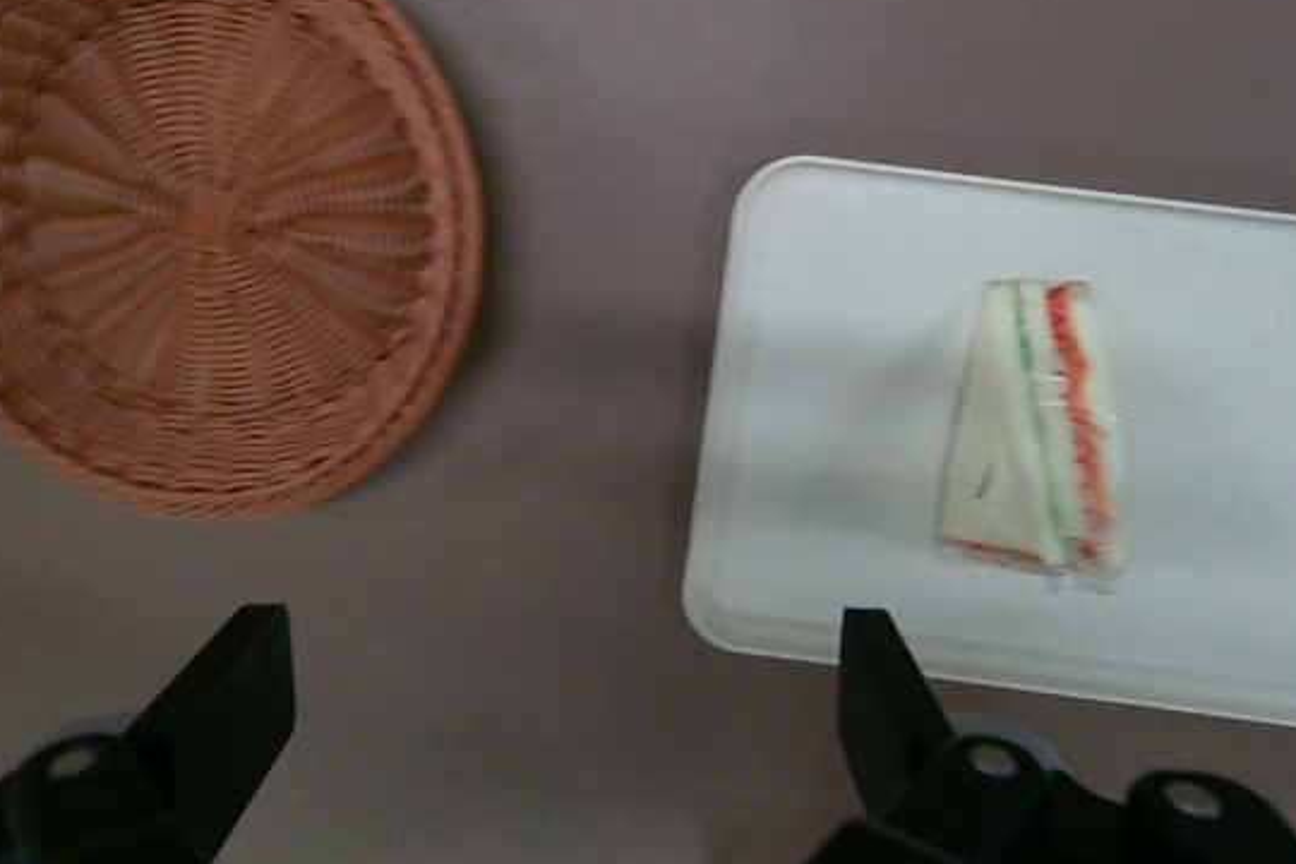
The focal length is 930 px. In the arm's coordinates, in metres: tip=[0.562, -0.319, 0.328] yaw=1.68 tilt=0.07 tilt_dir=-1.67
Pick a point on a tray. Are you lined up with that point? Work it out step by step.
Tray: pixel (829, 452)
Going straight down, the gripper lands at: (661, 329)
Offset right in the picture ≈ 0.086 m
Offset up in the picture ≈ -0.065 m
Picture right, in the arm's axes = (cos(yaw), sin(yaw)) = (cos(1.68), sin(1.68)) = (-0.109, 0.994)
Picture up, in the arm's axes = (-sin(yaw), cos(yaw)) = (-0.994, -0.109)
Move = offset right * picture right + offset up * picture up = 0.086 * (-0.109, 0.994) + (-0.065) * (-0.994, -0.109) = (0.055, 0.093) m
Target = tip + move = (0.562, -0.319) + (0.055, 0.093) = (0.617, -0.226) m
Length of the move = sqrt(0.055^2 + 0.093^2) = 0.108 m
Lined up (within 0.02 m)? 0.108 >= 0.02, so no
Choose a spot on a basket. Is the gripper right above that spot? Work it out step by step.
Basket: pixel (183, 202)
Going straight down, the gripper lands at: (661, 329)
Offset right in the picture ≈ -0.242 m
Offset up in the picture ≈ 0.069 m
Picture right, in the arm's axes = (cos(yaw), sin(yaw)) = (cos(1.68), sin(1.68)) = (-0.109, 0.994)
Picture up, in the arm's axes = (-sin(yaw), cos(yaw)) = (-0.994, -0.109)
Move = offset right * picture right + offset up * picture up = -0.242 * (-0.109, 0.994) + 0.069 * (-0.994, -0.109) = (-0.042, -0.248) m
Target = tip + move = (0.562, -0.319) + (-0.042, -0.248) = (0.520, -0.567) m
Length of the move = sqrt((-0.042)^2 + (-0.248)^2) = 0.252 m
Lined up (within 0.02 m)? 0.252 >= 0.02, so no
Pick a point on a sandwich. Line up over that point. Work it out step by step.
Sandwich: pixel (1033, 433)
Going straight down, the gripper lands at: (661, 329)
Offset right in the picture ≈ 0.187 m
Offset up in the picture ≈ -0.052 m
Picture right, in the arm's axes = (cos(yaw), sin(yaw)) = (cos(1.68), sin(1.68)) = (-0.109, 0.994)
Picture up, in the arm's axes = (-sin(yaw), cos(yaw)) = (-0.994, -0.109)
Move = offset right * picture right + offset up * picture up = 0.187 * (-0.109, 0.994) + (-0.052) * (-0.994, -0.109) = (0.031, 0.192) m
Target = tip + move = (0.562, -0.319) + (0.031, 0.192) = (0.593, -0.127) m
Length of the move = sqrt(0.031^2 + 0.192^2) = 0.194 m
Already lined up (within 0.02 m)? 0.194 >= 0.02, so no
